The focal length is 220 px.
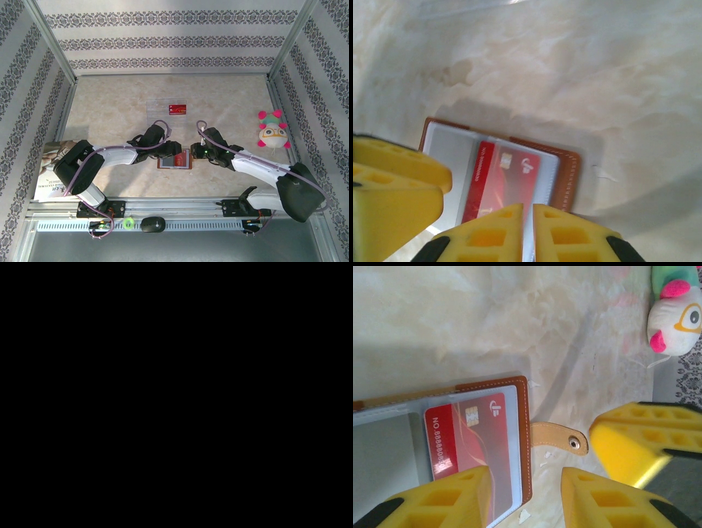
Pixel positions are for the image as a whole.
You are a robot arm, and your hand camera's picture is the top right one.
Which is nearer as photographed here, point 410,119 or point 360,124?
point 410,119

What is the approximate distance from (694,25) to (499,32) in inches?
5.59

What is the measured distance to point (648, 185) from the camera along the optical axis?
12.5cm

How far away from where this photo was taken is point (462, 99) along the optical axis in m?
0.20

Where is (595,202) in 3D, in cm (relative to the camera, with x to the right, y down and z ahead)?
(4.4, 4.4, 13.8)

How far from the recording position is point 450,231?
0.221ft

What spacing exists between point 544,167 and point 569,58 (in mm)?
81

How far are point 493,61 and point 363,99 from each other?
21.8 cm

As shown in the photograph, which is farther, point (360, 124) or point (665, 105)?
point (360, 124)

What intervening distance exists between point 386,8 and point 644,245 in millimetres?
385

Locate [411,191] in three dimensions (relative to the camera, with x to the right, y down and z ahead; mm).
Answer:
(-51, 25, 94)

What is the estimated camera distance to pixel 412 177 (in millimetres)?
132

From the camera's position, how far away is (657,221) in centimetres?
12.1

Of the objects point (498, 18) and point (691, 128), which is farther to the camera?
point (498, 18)

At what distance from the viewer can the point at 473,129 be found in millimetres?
192

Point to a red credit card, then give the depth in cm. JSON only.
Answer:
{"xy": [505, 180], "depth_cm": 15.8}

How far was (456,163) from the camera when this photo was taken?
0.18 meters

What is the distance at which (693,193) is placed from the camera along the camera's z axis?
11.5 cm
